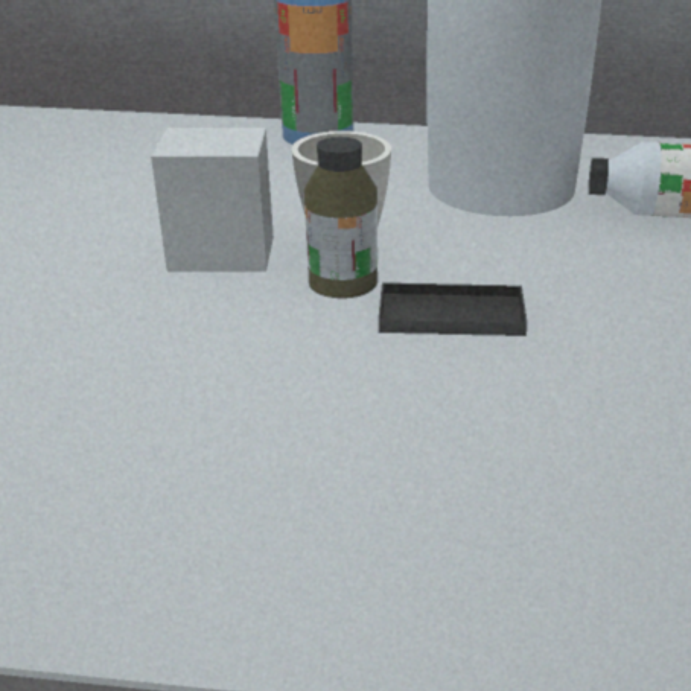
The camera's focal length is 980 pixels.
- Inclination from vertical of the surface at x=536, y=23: 1 deg
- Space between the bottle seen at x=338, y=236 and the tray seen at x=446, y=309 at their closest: 0.3 inches
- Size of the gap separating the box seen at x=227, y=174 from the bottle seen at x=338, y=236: 1.3 inches
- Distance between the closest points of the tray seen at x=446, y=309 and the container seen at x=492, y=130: 5.3 inches
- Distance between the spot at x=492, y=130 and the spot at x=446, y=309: 6.9 inches
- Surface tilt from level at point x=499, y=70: 89 deg
